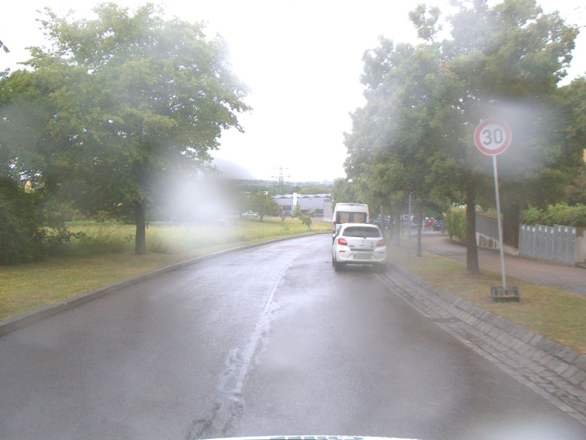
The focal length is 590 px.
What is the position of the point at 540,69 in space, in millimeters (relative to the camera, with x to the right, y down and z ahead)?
(4322, -2499, 10364)

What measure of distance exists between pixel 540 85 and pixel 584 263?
10.4 meters

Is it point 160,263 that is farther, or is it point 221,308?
point 160,263

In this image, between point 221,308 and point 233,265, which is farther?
point 233,265

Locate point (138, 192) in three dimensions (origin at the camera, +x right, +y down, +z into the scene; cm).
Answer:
(-447, -76, 1702)

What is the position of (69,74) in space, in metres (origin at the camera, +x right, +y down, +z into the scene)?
(-5.91, -3.66, 15.51)

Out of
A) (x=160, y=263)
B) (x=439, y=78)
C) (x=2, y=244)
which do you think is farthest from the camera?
(x=160, y=263)

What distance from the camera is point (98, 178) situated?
1913 cm

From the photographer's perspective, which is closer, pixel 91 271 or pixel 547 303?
pixel 547 303

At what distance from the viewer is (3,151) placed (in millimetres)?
15305

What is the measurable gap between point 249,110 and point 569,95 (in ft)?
34.4

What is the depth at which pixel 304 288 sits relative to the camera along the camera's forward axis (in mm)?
13570

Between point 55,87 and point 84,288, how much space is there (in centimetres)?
627

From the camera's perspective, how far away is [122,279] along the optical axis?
13.9 metres

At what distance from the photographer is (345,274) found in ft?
60.4

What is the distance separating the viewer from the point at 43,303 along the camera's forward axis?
9.89 meters

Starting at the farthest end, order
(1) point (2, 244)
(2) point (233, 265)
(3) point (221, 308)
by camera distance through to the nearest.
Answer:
(2) point (233, 265) > (1) point (2, 244) > (3) point (221, 308)

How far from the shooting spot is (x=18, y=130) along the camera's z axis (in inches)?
584

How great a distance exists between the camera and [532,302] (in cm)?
958

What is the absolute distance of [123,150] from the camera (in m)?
15.6

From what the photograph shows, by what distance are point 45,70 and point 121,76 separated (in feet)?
8.78

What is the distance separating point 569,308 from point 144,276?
9.65 meters

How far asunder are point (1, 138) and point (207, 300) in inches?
283
